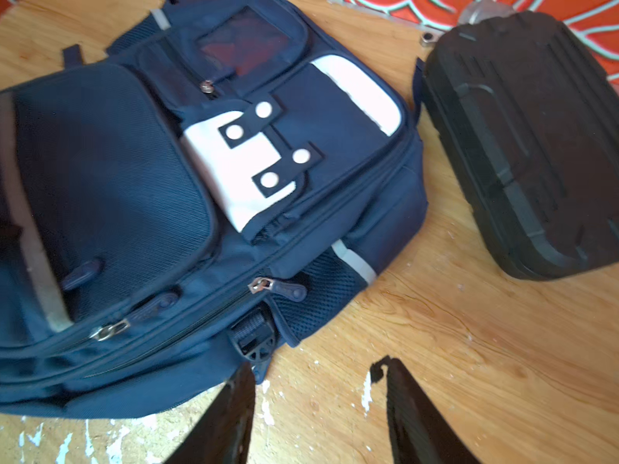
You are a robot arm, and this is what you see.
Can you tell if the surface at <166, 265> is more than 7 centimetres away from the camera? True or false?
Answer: true
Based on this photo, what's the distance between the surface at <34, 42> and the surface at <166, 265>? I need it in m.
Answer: around 0.503 metres
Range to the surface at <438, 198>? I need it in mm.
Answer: around 277 millimetres
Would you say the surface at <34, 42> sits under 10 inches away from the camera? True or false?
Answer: false
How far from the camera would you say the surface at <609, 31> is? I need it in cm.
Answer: around 28.1 centimetres
